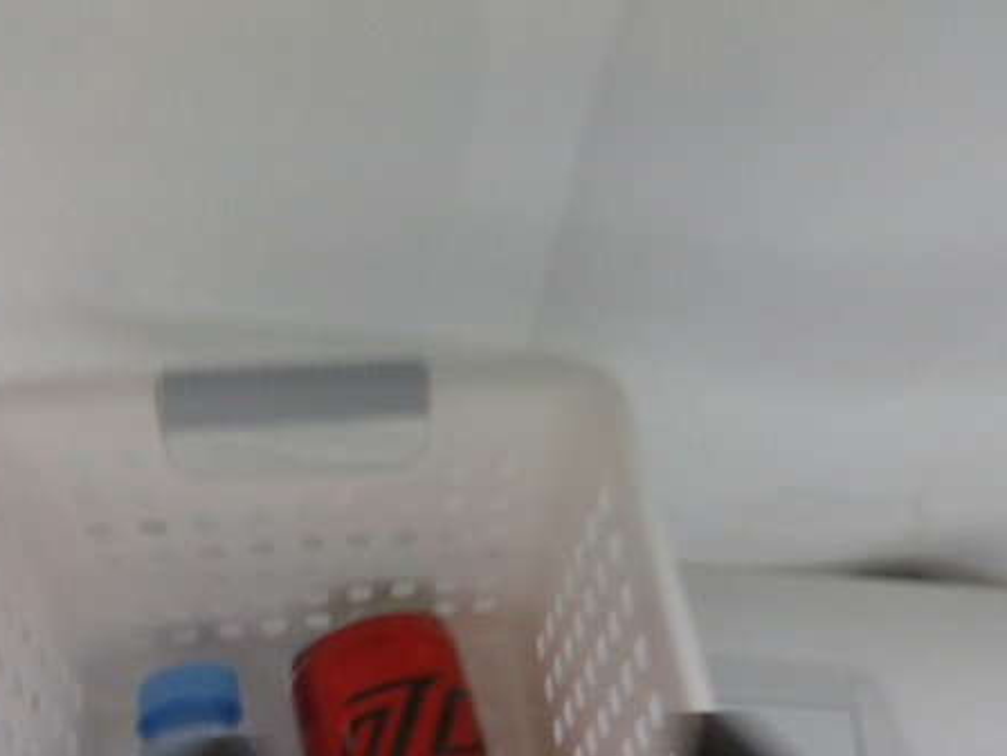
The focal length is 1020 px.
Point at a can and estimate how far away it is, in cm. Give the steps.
Location: (389, 721)
Edges: (303, 741), (472, 705)
Size in pixels = √((472 − 303)² + (741 − 705)²) = 173 px
Physical size ≈ 5.4 cm
Distance from the camera = focal length × physical size ÷ size in pixels = 1020 × 5.4 ÷ 173 = 31.8 cm
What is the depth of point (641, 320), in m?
0.265
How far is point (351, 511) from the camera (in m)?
0.299
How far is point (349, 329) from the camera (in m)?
0.270
